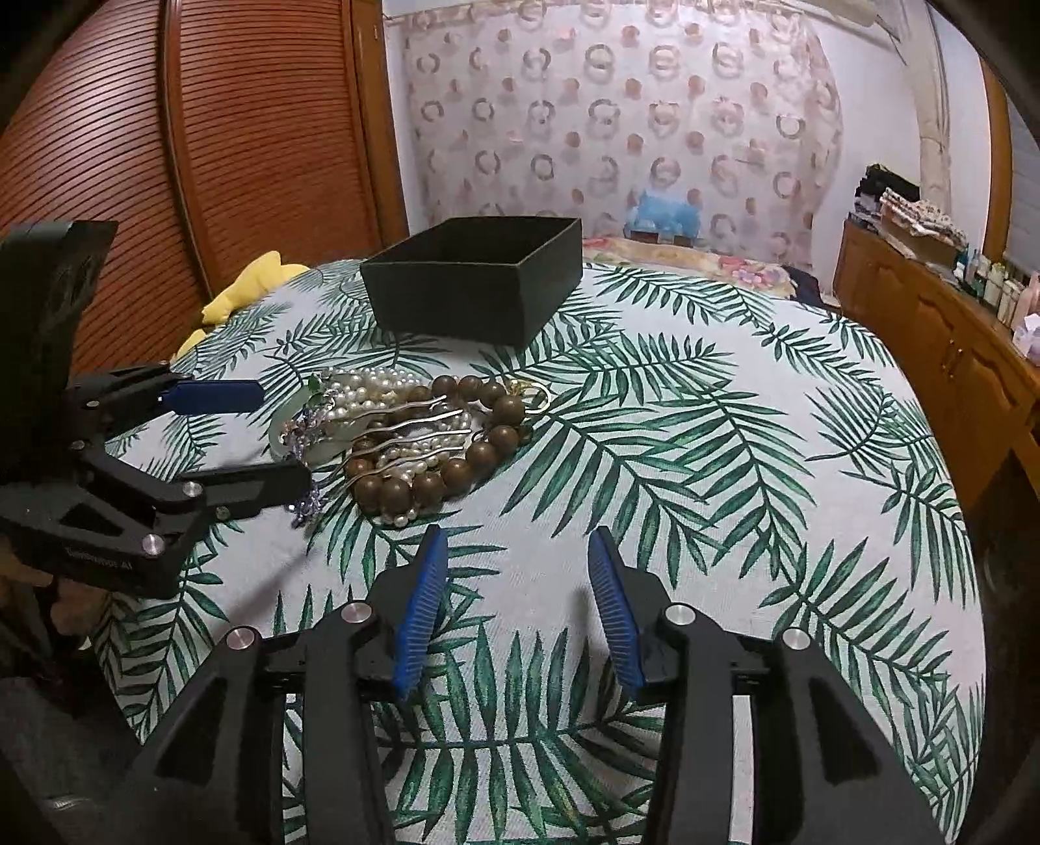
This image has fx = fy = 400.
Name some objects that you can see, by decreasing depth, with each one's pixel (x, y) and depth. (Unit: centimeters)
1. yellow plush toy: [266, 273]; 63.3 cm
2. black box: [495, 280]; 22.2 cm
3. white pearl necklace: [352, 393]; 20.7 cm
4. brown wooden bead bracelet: [446, 437]; 19.3 cm

